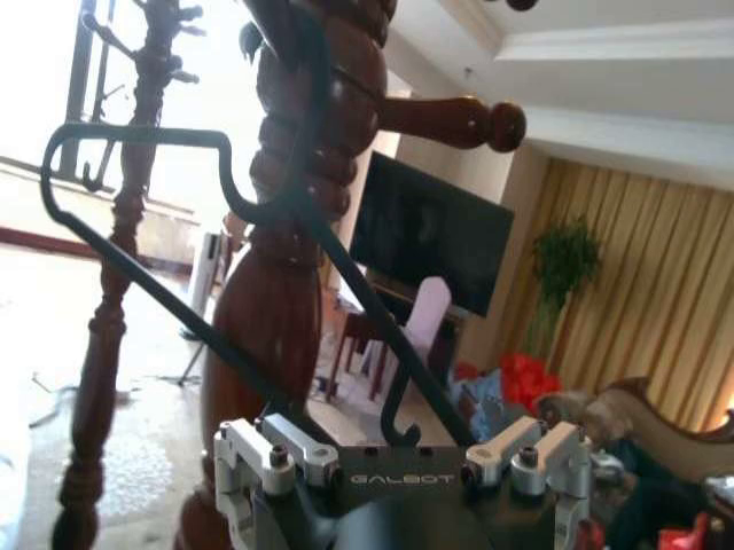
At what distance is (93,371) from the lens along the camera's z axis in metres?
0.94

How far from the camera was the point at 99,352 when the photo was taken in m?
0.94

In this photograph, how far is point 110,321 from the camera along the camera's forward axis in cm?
93.6

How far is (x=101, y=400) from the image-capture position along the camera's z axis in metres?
0.96

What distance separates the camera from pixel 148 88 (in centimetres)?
88.9

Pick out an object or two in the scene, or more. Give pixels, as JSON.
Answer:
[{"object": "dark hanger", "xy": [173, 307]}]
